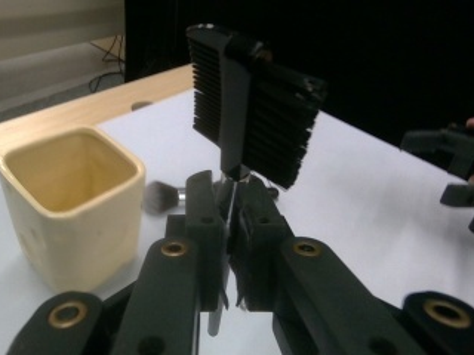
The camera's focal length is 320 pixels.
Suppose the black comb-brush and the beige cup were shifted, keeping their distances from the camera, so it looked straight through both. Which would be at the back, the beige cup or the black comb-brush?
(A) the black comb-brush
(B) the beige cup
(B)
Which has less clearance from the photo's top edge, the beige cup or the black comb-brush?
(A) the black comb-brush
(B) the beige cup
(A)
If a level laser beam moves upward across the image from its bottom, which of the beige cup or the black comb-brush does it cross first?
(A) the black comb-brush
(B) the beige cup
(B)
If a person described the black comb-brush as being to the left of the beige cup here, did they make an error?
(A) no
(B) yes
(B)
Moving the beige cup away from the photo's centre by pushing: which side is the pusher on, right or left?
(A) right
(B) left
(A)
